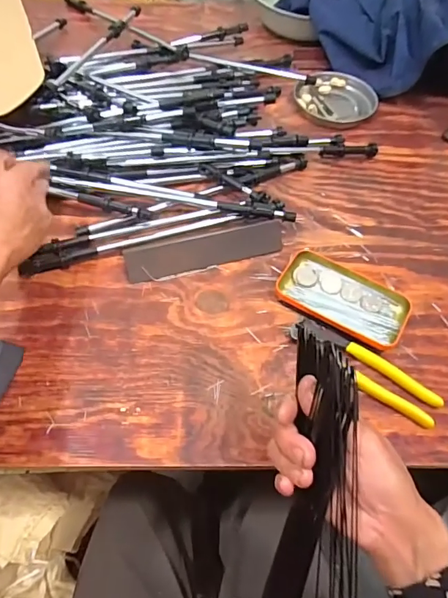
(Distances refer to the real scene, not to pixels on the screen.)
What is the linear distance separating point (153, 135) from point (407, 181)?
1.239 ft

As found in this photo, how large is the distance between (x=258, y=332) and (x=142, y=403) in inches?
5.79

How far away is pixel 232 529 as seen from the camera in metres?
0.65

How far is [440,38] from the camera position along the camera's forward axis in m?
0.68

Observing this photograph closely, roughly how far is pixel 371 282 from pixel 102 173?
37.6cm

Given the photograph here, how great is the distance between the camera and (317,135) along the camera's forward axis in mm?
693

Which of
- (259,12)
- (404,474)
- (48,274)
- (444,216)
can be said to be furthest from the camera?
(259,12)

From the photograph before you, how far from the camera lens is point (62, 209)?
0.58 m

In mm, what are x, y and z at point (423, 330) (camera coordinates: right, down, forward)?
(229, 36, 511)

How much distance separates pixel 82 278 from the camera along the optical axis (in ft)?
1.72

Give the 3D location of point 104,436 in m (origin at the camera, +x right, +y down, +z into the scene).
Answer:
(-0.114, 0.131, 0.424)

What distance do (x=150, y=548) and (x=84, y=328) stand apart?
319 millimetres

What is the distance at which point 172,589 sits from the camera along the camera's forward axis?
567 mm

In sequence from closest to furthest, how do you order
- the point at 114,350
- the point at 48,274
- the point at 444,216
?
the point at 114,350 → the point at 48,274 → the point at 444,216

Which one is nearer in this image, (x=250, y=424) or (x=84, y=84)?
(x=250, y=424)

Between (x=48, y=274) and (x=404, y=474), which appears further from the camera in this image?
(x=48, y=274)

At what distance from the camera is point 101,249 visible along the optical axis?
539mm

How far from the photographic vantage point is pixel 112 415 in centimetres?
43.4

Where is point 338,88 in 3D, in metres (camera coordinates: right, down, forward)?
(0.198, -0.364, 0.768)

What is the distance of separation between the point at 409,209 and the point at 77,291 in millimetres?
460

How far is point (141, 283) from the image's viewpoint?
523 millimetres

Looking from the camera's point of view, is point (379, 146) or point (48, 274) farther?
point (379, 146)
